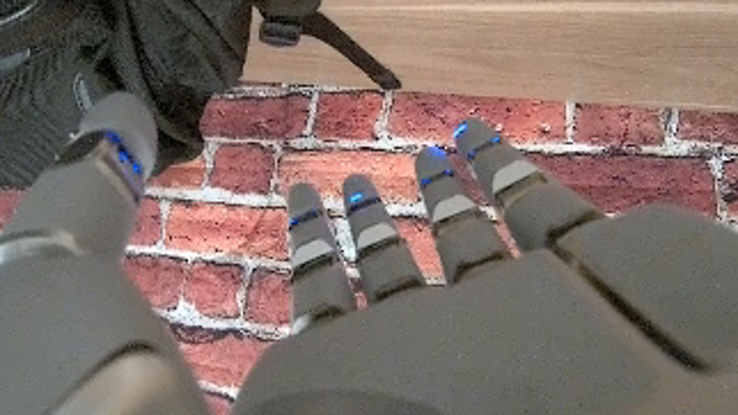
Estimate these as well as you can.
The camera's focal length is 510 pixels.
depth of the point at x=212, y=90 (centimetres) = 31.2
depth of the point at x=351, y=19 (centimetres) = 46.3
depth of the point at x=310, y=138 (centimetres) = 61.9
depth of the point at x=482, y=60 (centimetres) = 49.2
